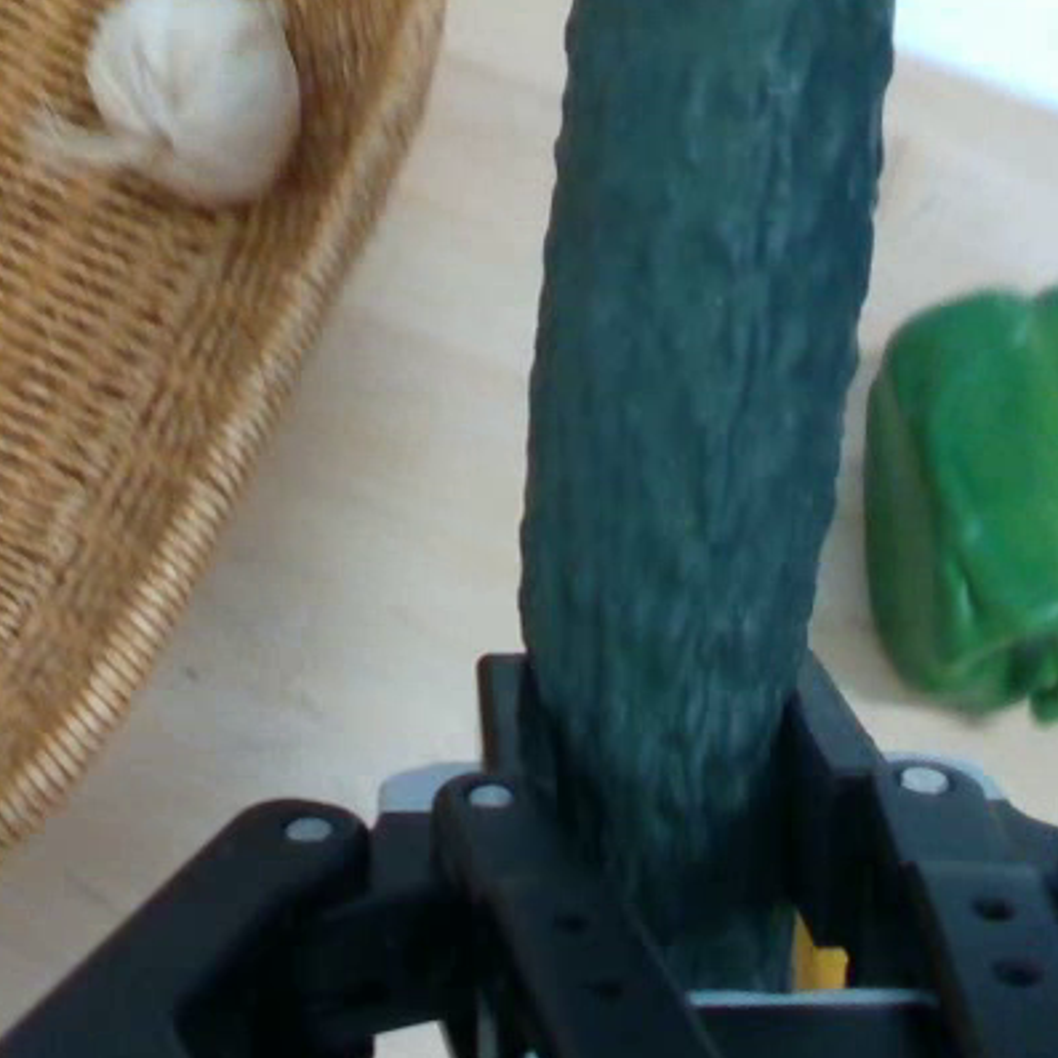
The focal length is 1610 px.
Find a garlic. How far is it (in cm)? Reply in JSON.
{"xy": [187, 67], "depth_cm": 35.8}
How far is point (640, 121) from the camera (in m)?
0.149
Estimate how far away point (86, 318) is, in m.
0.393
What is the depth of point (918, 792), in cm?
14.6
